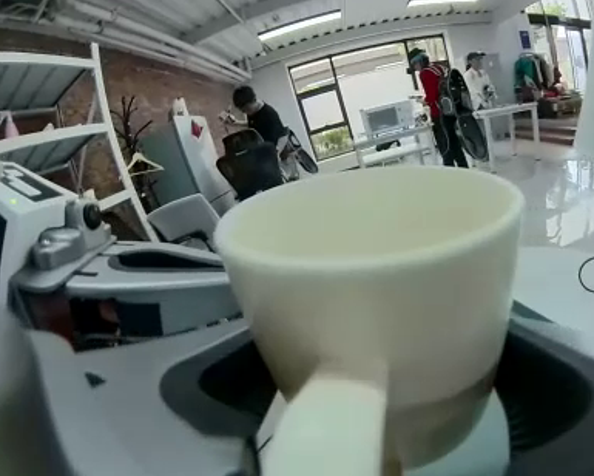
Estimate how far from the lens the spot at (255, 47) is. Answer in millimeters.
I'd say 3513 mm.
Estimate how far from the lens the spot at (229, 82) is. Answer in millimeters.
I'd say 4133 mm.
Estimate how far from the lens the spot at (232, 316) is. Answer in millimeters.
I'd say 156 mm.
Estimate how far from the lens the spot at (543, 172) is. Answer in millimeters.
I'd say 1478 mm.
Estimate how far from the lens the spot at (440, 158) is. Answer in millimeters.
I'd say 1798 mm.
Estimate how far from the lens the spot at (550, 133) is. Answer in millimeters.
I'd say 1930 mm.
